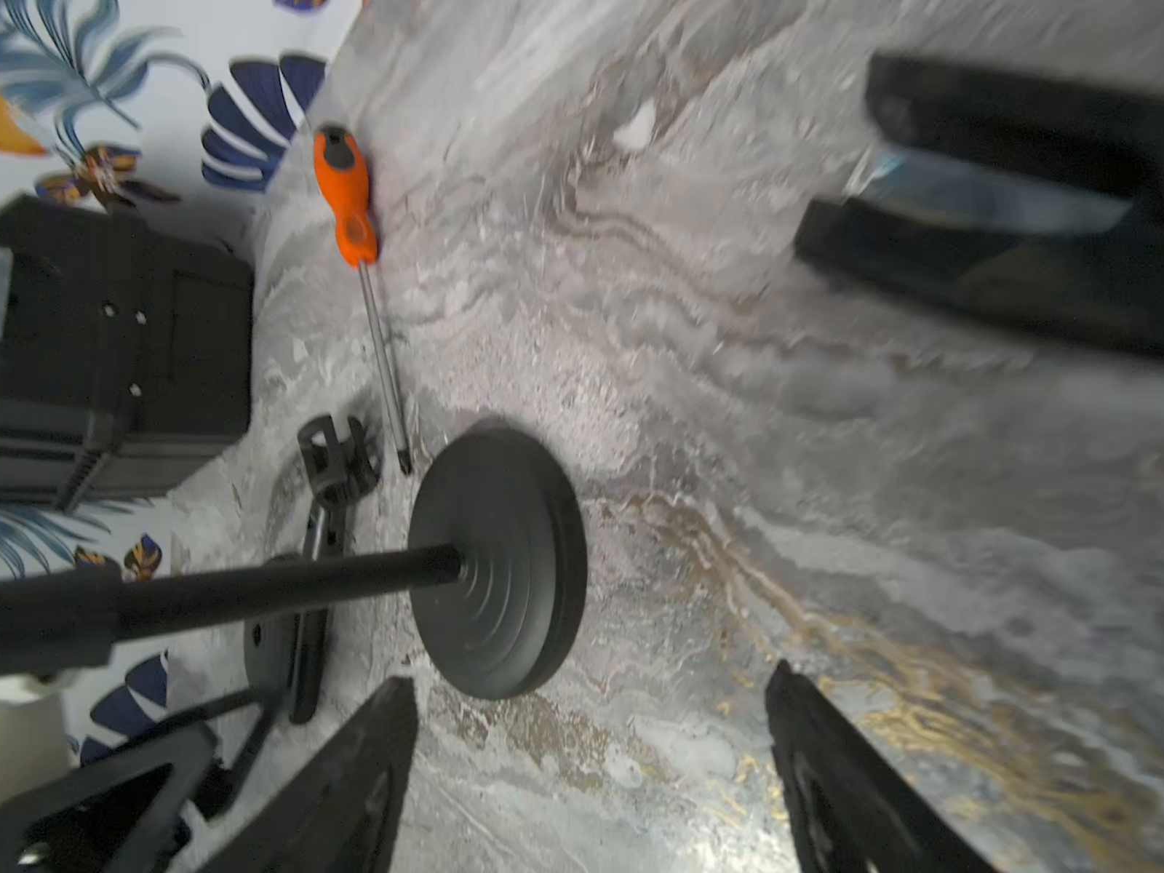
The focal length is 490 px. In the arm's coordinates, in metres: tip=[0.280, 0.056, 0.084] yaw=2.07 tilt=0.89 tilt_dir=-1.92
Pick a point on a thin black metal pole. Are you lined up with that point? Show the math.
Thin black metal pole: pixel (171, 604)
Going straight down, the gripper lands at: (755, 633)
Gap right in the image: about -0.125 m
Gap up in the image: about 0.008 m
Image right, in the arm's axes = (cos(yaw), sin(yaw)) = (cos(2.07), sin(2.07)) = (-0.479, 0.878)
Image up, in the arm's axes = (-sin(yaw), cos(yaw)) = (-0.878, -0.479)
Move = gap right * image right + gap up * image up = -0.125 * (-0.479, 0.878) + 0.008 * (-0.878, -0.479) = (0.053, -0.114) m
New position = tip + move = (0.280, 0.056) + (0.053, -0.114) = (0.333, -0.058) m
Distance to move = sqrt(0.053^2 + (-0.114)^2) = 0.126 m
Lined up (within 0.02 m)? 0.126 >= 0.02, so no
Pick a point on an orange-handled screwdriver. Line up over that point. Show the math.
Orange-handled screwdriver: pixel (340, 168)
Going straight down, the gripper lands at: (755, 633)
Gap right in the image: about -0.275 m
Gap up in the image: about 0.254 m
Image right, in the arm's axes = (cos(yaw), sin(yaw)) = (cos(2.07), sin(2.07)) = (-0.479, 0.878)
Image up, in the arm's axes = (-sin(yaw), cos(yaw)) = (-0.878, -0.479)
Move = gap right * image right + gap up * image up = -0.275 * (-0.479, 0.878) + 0.254 * (-0.878, -0.479) = (-0.091, -0.363) m
New position = tip + move = (0.280, 0.056) + (-0.091, -0.363) = (0.189, -0.307) m
Distance to move = sqrt((-0.091)^2 + (-0.363)^2) = 0.374 m
Lined up before the move (within 0.02 m)? 0.374 >= 0.02, so no
